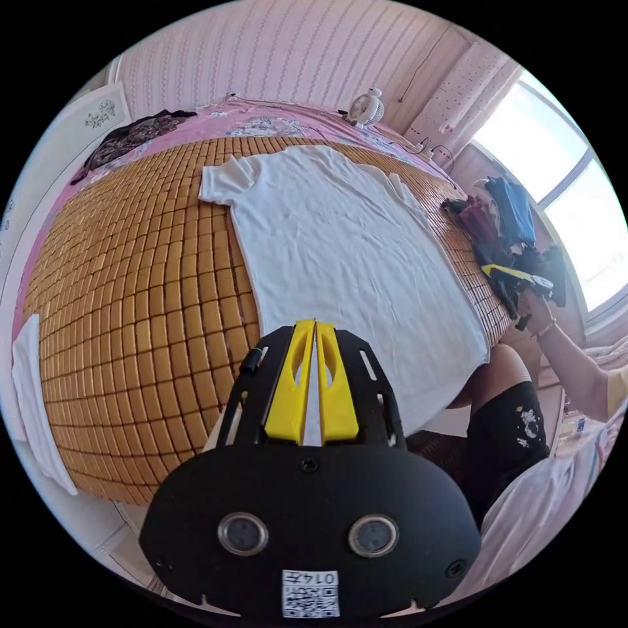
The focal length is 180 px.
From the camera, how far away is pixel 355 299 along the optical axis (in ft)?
0.982

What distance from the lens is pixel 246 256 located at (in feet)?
0.882

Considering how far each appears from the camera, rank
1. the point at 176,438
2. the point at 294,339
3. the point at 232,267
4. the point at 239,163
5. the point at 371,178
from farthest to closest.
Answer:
the point at 371,178
the point at 239,163
the point at 232,267
the point at 176,438
the point at 294,339

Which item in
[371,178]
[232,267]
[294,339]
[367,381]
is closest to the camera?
[367,381]

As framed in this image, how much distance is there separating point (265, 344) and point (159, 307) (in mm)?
234

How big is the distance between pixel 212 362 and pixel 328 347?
0.183m

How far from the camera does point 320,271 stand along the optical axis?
299 mm

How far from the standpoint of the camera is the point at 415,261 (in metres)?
0.391

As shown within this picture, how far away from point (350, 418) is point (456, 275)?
1.872 ft

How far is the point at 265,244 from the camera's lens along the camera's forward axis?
290 millimetres

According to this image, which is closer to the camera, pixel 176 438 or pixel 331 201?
pixel 176 438

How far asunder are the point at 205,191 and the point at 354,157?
23.64 inches

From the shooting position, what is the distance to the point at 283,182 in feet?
1.210

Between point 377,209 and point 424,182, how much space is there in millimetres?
618

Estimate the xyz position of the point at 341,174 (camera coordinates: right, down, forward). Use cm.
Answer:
(7.5, -45.1, 45.5)

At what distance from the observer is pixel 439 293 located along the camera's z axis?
0.380m

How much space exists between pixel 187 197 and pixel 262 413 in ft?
1.499

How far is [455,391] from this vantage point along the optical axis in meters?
0.293

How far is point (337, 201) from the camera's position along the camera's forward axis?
0.393 m

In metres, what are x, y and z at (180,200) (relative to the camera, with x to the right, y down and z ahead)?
(-0.293, -0.260, 0.278)

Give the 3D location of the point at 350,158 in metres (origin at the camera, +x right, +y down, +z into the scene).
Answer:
(0.130, -0.620, 0.531)

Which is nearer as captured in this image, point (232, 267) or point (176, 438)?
point (176, 438)

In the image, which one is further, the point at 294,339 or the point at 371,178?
the point at 371,178
